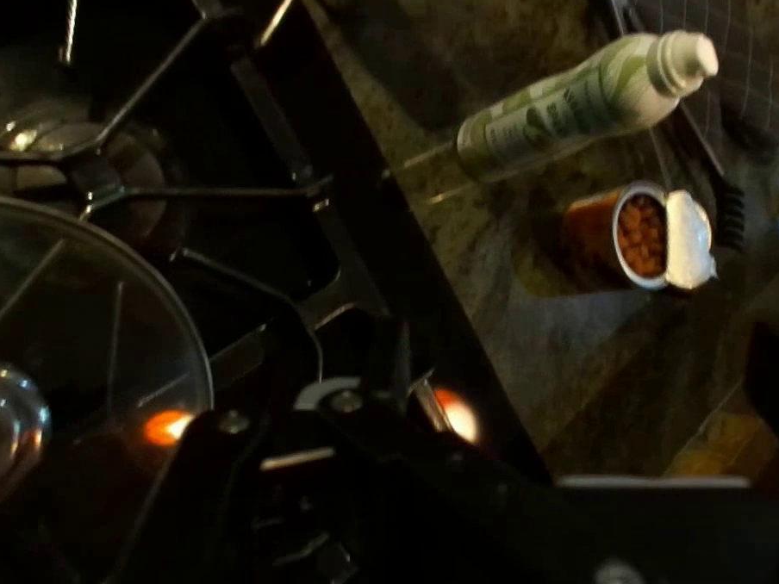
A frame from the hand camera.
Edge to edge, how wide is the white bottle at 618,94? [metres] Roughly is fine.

0.05 metres

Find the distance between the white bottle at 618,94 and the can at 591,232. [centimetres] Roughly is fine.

18 centimetres

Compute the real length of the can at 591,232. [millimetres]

135 millimetres

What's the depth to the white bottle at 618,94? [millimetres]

358 millimetres

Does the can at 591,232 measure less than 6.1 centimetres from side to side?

no

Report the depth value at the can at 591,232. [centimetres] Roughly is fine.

52 centimetres

